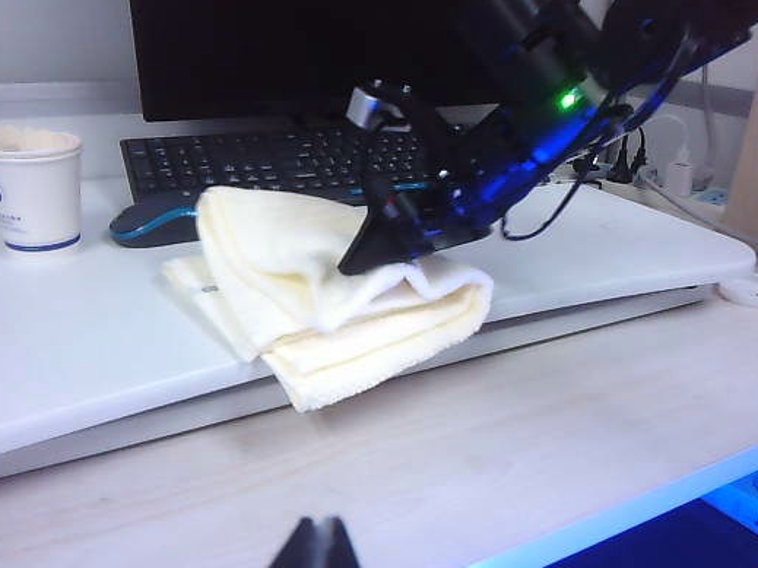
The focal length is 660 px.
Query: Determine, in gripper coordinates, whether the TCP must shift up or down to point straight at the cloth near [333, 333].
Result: Down
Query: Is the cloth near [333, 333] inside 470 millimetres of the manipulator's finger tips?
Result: Yes
